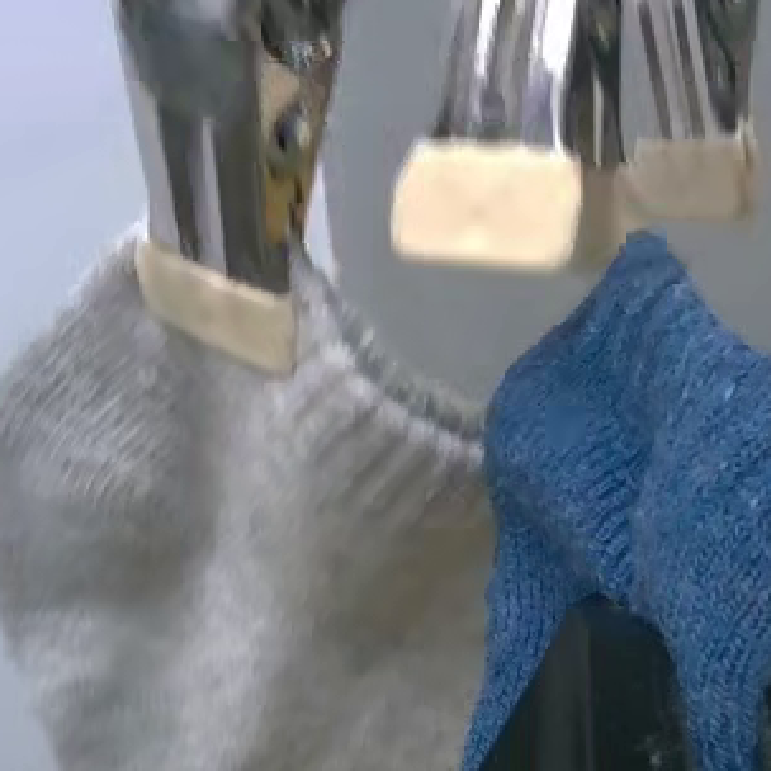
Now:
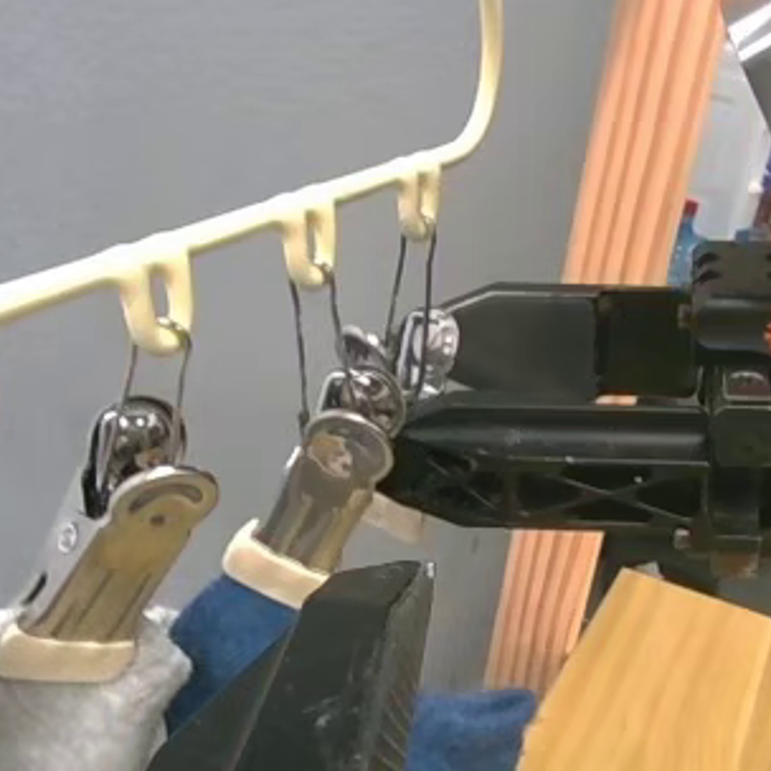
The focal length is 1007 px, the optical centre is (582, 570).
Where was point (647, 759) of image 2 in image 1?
out of view
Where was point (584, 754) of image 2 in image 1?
out of view
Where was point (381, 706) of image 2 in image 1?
on the gripper
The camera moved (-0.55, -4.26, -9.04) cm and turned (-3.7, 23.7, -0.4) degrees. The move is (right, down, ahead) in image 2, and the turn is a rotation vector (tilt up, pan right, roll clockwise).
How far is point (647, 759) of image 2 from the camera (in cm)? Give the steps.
Match in image 1: out of view, so can't triangulate
Depth ≈ 49.9 cm
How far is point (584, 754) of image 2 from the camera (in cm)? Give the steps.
Match in image 1: out of view, so can't triangulate
Depth ≈ 50.1 cm
